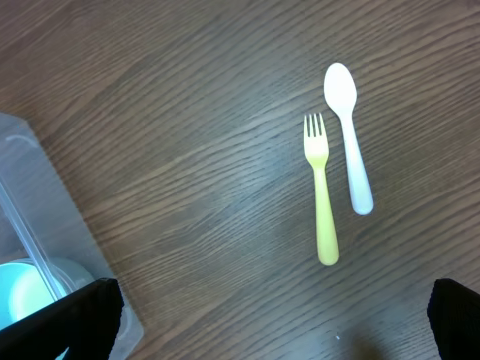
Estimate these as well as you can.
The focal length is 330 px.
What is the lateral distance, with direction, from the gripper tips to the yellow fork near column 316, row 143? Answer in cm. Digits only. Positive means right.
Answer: 4.8
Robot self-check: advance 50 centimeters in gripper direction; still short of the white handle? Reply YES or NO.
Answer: NO
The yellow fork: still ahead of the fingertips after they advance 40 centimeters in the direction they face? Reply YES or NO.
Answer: NO
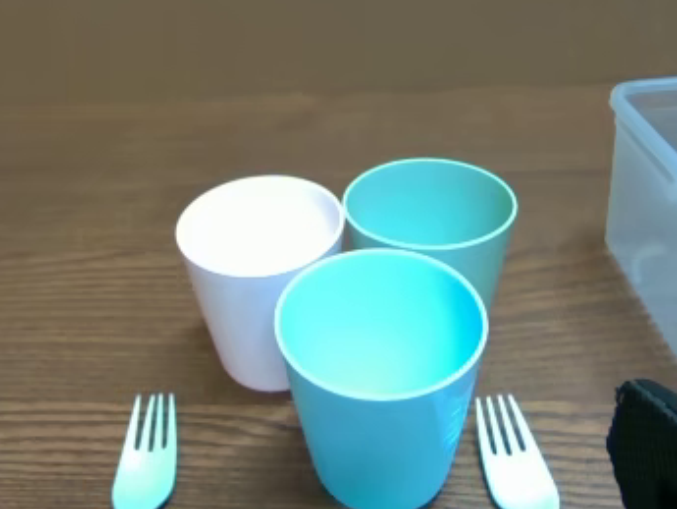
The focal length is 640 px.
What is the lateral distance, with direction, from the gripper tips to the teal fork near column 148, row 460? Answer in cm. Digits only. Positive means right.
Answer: -6.7
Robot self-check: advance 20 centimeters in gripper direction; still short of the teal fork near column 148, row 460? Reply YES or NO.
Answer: NO
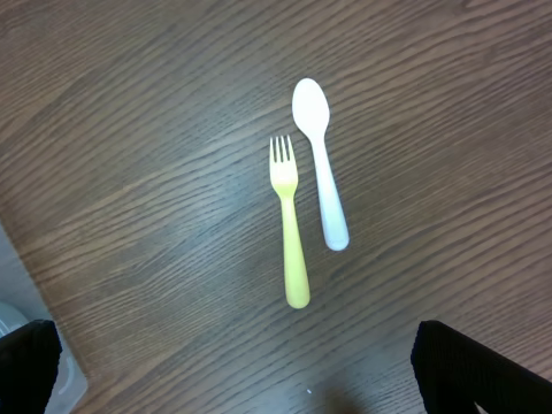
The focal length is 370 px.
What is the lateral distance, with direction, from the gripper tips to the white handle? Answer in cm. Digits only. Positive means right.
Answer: 9.2
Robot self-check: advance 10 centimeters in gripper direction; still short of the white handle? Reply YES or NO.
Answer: YES
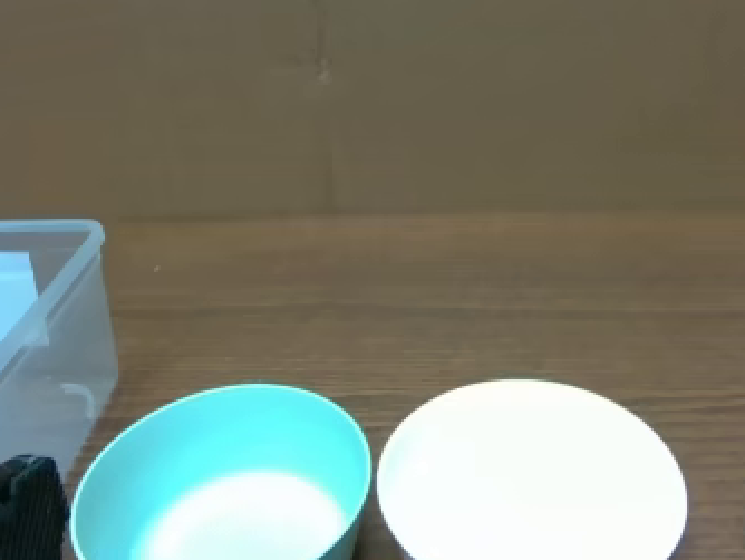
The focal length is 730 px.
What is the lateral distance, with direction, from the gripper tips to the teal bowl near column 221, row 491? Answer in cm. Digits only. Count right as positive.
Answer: -8.6
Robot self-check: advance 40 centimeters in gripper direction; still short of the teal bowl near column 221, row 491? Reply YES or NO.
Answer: NO
